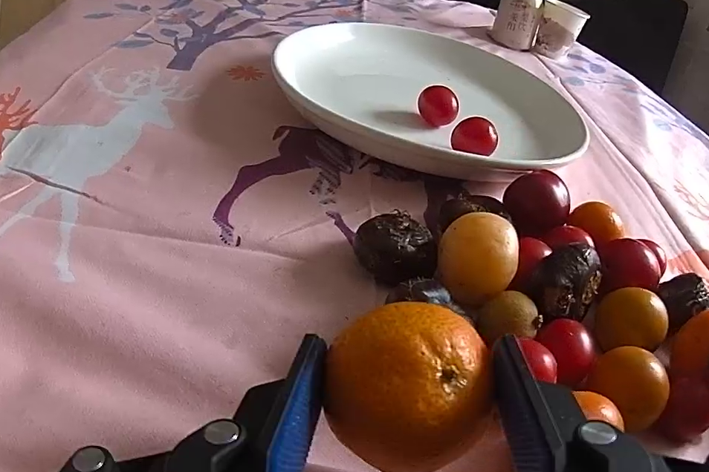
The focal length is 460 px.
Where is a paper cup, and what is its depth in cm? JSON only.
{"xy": [561, 21], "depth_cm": 59.8}
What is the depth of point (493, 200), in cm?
25.8
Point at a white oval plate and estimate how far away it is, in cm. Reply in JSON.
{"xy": [354, 79], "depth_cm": 37.9}
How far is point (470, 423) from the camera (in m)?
0.103
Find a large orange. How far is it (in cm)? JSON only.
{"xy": [408, 396], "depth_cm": 10.1}
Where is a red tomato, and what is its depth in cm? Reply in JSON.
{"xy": [573, 349], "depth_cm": 17.6}
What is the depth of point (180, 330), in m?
0.165
